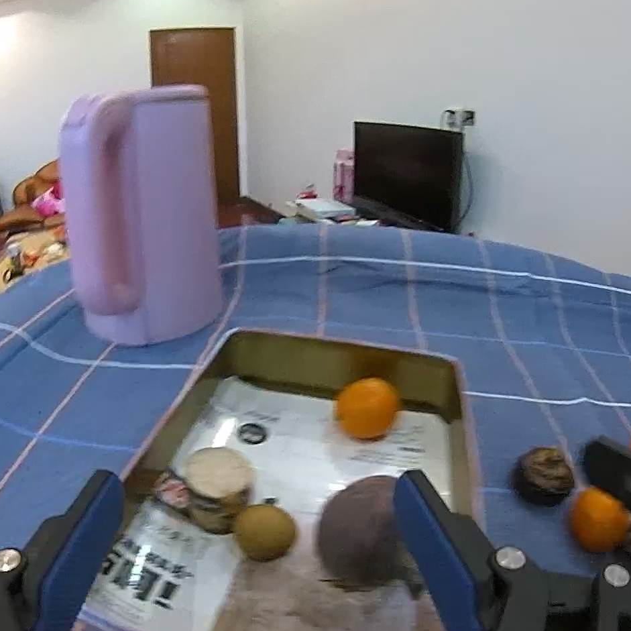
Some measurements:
Question: Regardless of apparent size in the photo, which is smaller, the small brownish-green round fruit @ column 266, row 533 or the orange @ column 367, row 409? Return JSON.
Answer: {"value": "small brownish-green round fruit"}

Question: Horizontally in the image, is the tall pink kettle on the left or the right of the orange @ column 367, row 409? Return JSON.
Answer: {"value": "left"}

Question: Moving the small brownish-green round fruit @ column 266, row 533 so it sits at the tall pink kettle: farther from the camera, or closer to the camera? Return JSON.
Answer: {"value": "farther"}

Question: hey, in this photo is the small brownish-green round fruit @ column 266, row 533 on the left or right side of the orange @ column 367, row 409? Return JSON.
Answer: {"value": "left"}

Question: Which way does the orange @ column 367, row 409 have to go in the picture to reach the small brownish-green round fruit @ column 266, row 533? Up or down? Return JSON.
Answer: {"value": "down"}

Question: Considering only the image's vertical axis, to reach the orange @ column 367, row 409, which way does the tall pink kettle need to move? Return JSON.
Answer: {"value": "down"}

